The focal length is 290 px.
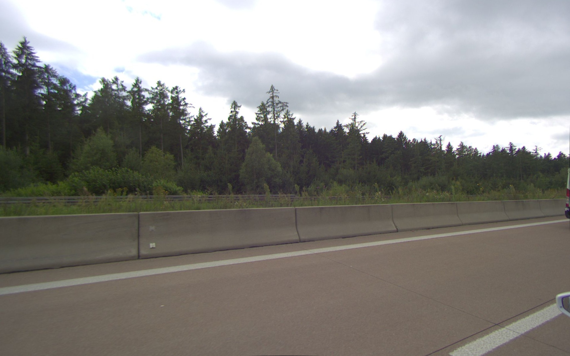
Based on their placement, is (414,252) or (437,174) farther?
(437,174)

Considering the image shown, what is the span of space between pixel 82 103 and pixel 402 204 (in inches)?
3382

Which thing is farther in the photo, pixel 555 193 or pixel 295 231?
pixel 555 193

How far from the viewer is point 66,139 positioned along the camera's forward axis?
7210 centimetres

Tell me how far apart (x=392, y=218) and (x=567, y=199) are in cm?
500

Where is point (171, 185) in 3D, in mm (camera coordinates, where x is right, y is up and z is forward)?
(-10407, -453, 26272)

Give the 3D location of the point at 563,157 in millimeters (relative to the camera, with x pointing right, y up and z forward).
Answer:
(8286, 665, 8752)

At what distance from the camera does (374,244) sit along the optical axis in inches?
268

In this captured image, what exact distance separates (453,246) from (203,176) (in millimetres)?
39599

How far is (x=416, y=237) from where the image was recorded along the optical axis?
7772 mm

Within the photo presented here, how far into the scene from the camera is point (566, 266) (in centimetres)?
538

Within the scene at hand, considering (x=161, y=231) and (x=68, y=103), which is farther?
(x=68, y=103)

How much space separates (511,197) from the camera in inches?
543

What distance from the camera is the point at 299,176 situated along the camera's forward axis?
163ft

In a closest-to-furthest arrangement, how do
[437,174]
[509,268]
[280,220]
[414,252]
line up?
[509,268]
[414,252]
[280,220]
[437,174]

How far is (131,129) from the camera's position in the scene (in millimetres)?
73893

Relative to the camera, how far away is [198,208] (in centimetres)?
628

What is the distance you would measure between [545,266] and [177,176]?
1732 inches

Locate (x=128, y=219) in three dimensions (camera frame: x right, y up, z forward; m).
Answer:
(-2.96, -0.70, 5.47)

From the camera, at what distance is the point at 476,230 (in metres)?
9.12

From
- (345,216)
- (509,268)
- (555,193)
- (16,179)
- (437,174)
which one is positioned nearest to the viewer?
(509,268)

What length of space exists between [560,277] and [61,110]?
88362mm

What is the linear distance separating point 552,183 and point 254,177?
116 ft
